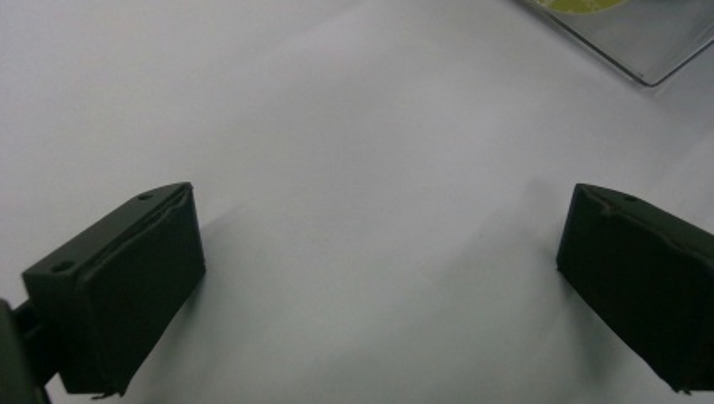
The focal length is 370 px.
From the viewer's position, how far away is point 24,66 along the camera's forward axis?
4.24 inches

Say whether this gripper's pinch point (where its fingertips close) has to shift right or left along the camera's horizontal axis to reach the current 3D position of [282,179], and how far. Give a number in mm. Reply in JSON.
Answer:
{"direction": "left", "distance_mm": 31}

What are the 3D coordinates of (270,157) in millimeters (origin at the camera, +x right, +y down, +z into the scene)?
(-26, -13, 107)

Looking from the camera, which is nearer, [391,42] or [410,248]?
[410,248]

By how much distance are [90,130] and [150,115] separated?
0.054 feet

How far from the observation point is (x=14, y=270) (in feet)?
0.279

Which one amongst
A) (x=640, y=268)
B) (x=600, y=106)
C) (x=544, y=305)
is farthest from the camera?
(x=600, y=106)

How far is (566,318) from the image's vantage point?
85mm

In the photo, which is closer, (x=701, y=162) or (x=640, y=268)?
(x=640, y=268)

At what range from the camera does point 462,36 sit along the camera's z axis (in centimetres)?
12.9

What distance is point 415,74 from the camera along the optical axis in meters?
0.122

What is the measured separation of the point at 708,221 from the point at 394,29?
4.24 inches

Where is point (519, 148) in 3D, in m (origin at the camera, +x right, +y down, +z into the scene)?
(0.049, -0.016, 0.111)

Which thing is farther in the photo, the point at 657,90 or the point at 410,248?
the point at 657,90

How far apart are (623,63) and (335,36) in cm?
10.0

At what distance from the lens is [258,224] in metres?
0.099

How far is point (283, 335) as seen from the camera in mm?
86

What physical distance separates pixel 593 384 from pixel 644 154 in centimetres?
7.3

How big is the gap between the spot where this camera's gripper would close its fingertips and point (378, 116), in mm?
29

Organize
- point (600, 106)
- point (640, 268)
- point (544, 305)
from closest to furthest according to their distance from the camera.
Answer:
1. point (640, 268)
2. point (544, 305)
3. point (600, 106)

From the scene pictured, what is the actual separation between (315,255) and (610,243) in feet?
0.218

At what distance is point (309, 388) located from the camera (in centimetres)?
7.7

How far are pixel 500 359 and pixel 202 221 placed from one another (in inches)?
3.31

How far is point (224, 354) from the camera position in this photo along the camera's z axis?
0.274 ft

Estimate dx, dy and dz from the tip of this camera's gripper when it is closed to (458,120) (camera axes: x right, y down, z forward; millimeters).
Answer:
(22, -28, 3)

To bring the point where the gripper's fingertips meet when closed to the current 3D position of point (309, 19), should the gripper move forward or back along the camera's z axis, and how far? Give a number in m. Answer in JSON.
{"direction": "forward", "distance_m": 0.020}

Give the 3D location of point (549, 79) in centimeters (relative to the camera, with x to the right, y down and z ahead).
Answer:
(6.4, -4.1, 12.2)
